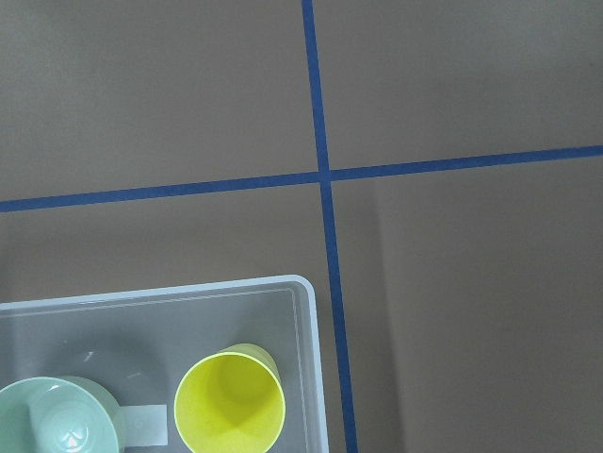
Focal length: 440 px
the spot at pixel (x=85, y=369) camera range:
383 mm.
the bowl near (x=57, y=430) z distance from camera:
378 mm.
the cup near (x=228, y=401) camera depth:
375 mm.
